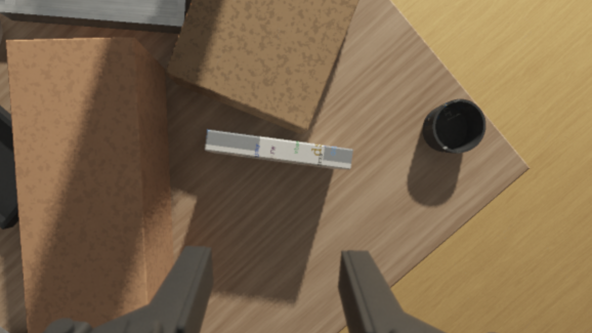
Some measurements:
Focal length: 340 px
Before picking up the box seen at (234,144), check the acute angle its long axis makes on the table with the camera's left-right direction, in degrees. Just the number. 8
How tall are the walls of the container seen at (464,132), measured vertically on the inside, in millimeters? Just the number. 18
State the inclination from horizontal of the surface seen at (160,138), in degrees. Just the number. 90
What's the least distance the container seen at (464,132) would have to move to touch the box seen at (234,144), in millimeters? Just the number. 70
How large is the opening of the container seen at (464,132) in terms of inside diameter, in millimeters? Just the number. 37
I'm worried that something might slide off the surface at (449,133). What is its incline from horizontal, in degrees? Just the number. 0
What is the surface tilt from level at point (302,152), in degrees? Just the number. 0
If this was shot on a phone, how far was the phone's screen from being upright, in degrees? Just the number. 84
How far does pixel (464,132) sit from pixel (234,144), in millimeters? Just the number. 189
